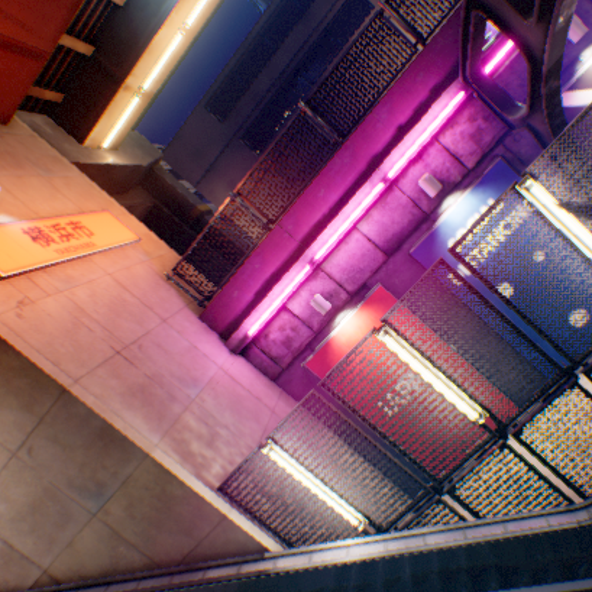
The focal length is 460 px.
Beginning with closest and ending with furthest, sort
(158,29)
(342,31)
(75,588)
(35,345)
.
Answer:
(35,345), (75,588), (158,29), (342,31)

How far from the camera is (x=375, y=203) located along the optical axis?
9676 mm

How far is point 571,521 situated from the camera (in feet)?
18.9

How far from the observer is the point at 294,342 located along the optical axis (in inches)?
424

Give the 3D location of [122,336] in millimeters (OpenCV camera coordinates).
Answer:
(-3110, 723, 8734)

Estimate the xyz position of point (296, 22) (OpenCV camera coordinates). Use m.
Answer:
(0.11, -17.15, 28.86)

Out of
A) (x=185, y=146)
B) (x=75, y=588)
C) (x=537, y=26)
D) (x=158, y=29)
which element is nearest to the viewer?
(x=537, y=26)

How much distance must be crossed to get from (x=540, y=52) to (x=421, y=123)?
3.84 metres

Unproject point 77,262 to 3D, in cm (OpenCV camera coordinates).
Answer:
(-428, -67, 958)

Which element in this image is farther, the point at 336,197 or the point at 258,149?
the point at 258,149

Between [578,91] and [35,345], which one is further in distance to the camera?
[578,91]

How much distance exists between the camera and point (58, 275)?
29.1 feet

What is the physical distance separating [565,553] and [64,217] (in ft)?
35.5

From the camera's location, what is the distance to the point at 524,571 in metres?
5.96

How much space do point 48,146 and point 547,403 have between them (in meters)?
13.1

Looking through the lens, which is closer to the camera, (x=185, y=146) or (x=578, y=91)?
(x=578, y=91)

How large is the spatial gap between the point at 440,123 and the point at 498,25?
3590 mm

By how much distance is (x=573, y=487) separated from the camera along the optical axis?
20.7ft

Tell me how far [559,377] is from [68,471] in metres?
7.29

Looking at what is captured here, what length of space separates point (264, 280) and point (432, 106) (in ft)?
16.6

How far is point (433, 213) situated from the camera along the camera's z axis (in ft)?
31.4

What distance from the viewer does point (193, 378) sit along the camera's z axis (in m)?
9.17

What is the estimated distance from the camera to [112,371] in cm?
788
